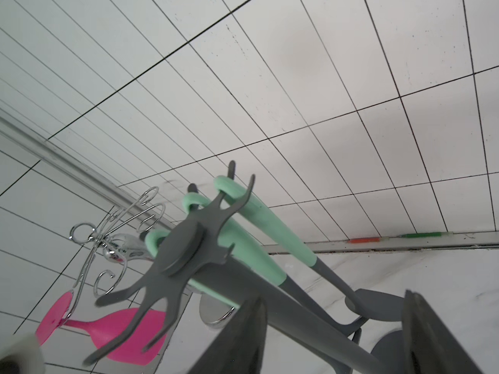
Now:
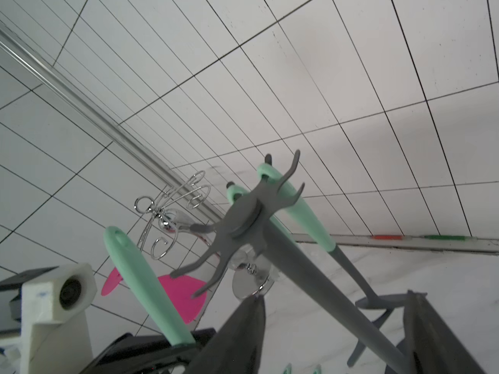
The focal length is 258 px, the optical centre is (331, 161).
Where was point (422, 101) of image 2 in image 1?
[395, 97]
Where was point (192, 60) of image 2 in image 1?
[131, 60]
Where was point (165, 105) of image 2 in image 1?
[103, 114]
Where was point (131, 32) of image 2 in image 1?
[49, 28]
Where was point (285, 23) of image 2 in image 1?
[241, 14]
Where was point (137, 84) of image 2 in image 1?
[65, 91]
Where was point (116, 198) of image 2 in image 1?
[49, 226]
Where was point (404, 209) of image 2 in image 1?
[381, 210]
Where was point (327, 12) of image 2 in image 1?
[288, 1]
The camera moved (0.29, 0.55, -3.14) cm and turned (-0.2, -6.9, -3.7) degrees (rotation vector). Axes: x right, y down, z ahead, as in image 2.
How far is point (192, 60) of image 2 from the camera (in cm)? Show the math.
Match in image 1: (131, 60)
Lens distortion: small, but non-square pixels can throw off triangulation
Depth ≈ 41.7 cm
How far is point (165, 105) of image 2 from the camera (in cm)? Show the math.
Match in image 1: (103, 114)
Lens distortion: small
Without the rotation = (103, 114) rotated by (0.2, 6.9, 3.7) degrees = (156, 105)
Disparity in x = 156 - 165 = -9 px, too small to triangulate
Depth ≈ 53.2 cm
